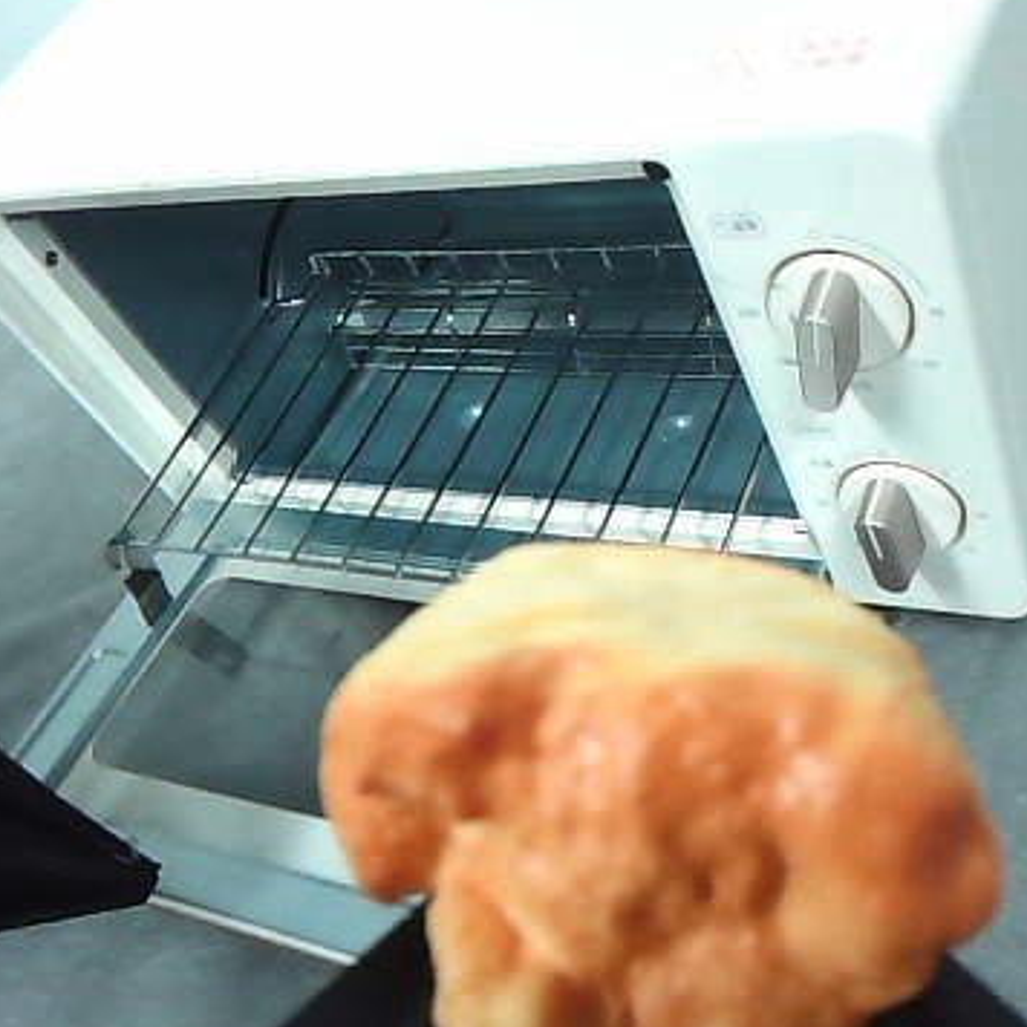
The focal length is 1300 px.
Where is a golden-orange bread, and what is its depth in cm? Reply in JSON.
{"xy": [670, 858], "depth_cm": 7.9}
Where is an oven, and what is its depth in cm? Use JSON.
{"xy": [913, 93], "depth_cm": 27.2}
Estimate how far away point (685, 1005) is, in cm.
8.0
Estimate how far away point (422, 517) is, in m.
0.500
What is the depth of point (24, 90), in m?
0.450
